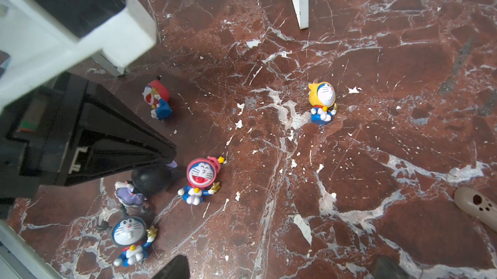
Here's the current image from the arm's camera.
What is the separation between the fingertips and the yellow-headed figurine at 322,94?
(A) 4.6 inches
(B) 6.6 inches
(B)
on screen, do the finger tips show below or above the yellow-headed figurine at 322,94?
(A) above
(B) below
(B)
